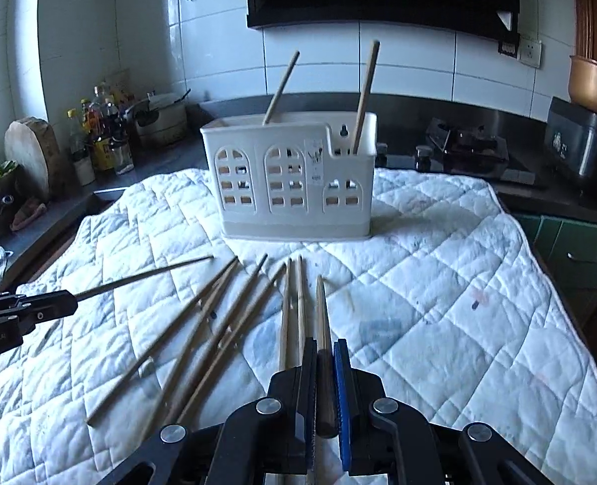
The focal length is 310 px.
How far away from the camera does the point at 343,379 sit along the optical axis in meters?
0.09

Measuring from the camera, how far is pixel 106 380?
0.21m

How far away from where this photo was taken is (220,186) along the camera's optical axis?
0.36 meters

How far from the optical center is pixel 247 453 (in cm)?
5.7

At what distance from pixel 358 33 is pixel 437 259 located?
0.90 metres

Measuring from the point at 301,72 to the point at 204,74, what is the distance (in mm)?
371

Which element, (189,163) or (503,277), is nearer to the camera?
(503,277)

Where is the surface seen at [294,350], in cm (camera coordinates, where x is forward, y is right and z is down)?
(23.8, -0.4, 8.7)

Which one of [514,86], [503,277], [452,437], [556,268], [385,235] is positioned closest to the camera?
[452,437]

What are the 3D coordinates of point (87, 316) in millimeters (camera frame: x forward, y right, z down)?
(283, -243, 77)

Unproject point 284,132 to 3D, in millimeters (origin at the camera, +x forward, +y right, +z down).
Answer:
(299, -15, -113)

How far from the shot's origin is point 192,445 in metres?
0.06

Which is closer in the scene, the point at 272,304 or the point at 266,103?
the point at 272,304

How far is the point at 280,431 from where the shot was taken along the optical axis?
0.07 meters

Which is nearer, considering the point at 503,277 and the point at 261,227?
the point at 503,277

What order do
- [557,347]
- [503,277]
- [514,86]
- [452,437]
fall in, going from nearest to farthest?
[452,437], [557,347], [503,277], [514,86]

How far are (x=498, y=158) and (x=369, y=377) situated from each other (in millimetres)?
824

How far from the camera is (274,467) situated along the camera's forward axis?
6.2cm

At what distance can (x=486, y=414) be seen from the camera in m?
0.17

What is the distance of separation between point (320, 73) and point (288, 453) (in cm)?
110.0

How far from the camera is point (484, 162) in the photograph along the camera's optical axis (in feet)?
2.22

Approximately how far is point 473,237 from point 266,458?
38.1 cm

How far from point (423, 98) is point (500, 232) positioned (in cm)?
74.5
